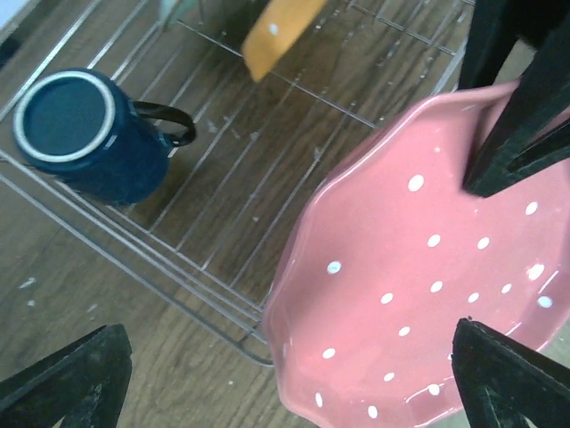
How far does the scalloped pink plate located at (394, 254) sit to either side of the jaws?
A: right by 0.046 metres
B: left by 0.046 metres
A
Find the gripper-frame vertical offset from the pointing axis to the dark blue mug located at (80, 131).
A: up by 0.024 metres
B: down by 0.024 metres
A
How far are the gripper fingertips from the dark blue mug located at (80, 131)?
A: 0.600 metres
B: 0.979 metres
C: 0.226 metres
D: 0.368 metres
C
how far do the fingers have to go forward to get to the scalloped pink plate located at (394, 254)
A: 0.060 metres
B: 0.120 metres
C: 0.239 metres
A
